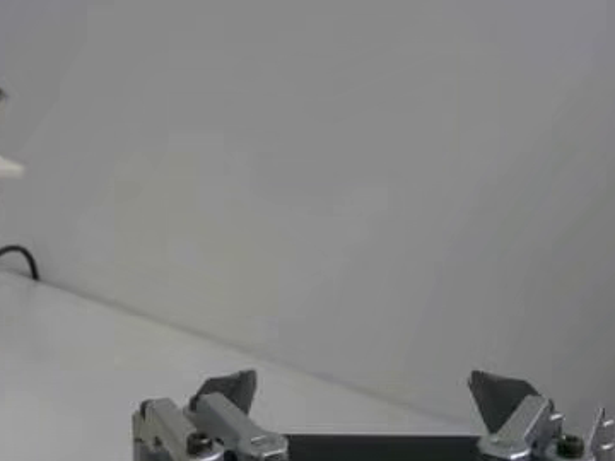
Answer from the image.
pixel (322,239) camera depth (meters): 0.587
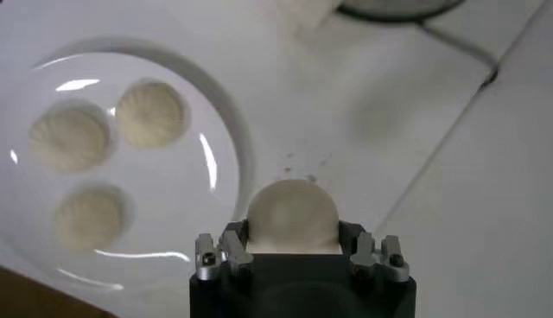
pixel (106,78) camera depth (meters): 0.412
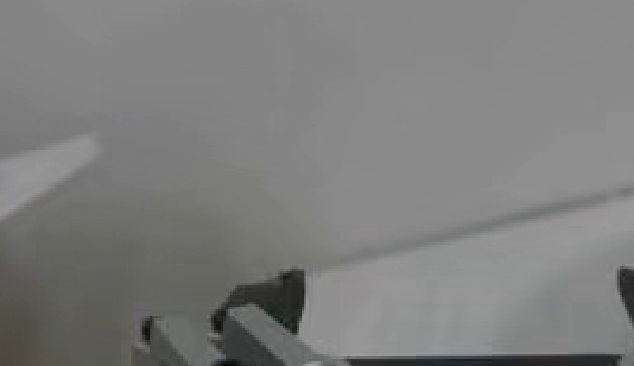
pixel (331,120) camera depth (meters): 0.755
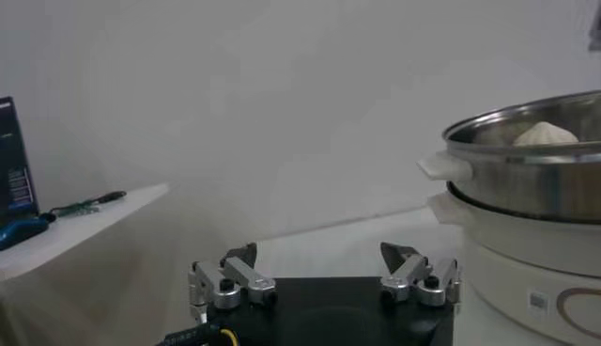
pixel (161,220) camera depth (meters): 0.803
